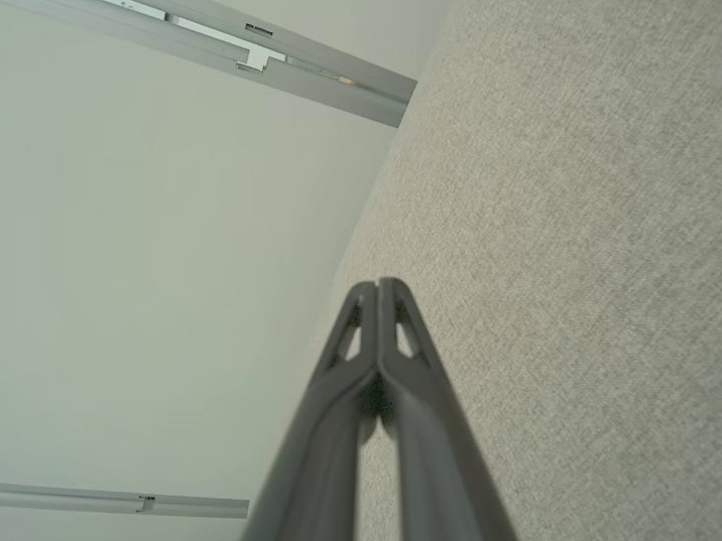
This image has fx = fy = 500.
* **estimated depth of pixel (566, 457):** 17.2 cm
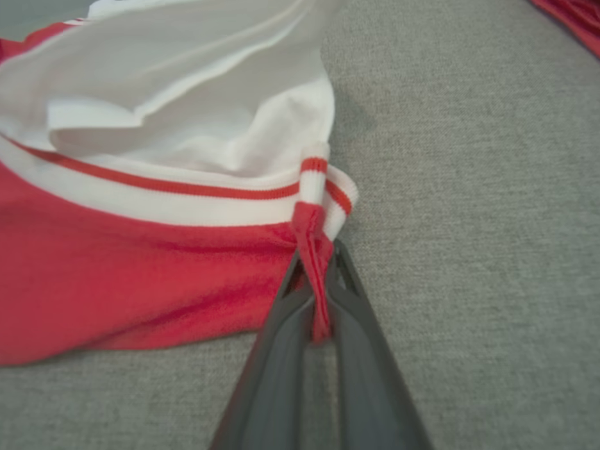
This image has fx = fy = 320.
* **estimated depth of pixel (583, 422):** 7.4 cm
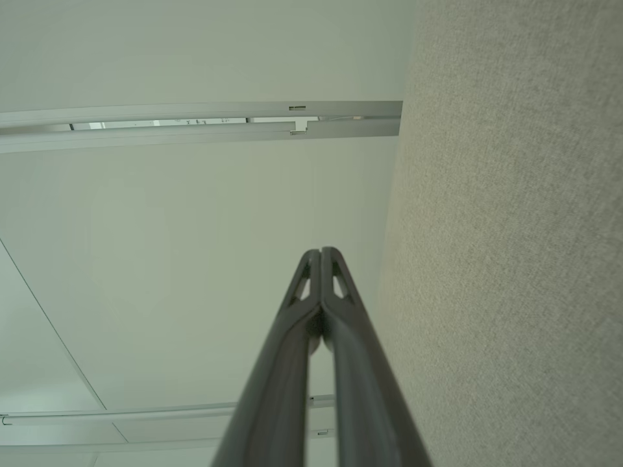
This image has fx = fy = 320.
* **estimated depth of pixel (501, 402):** 20.4 cm
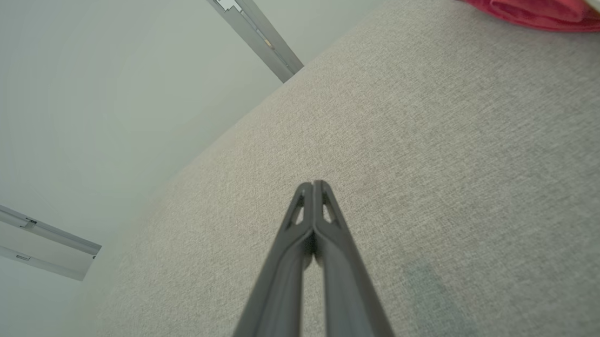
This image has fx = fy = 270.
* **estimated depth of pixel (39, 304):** 81.1 cm
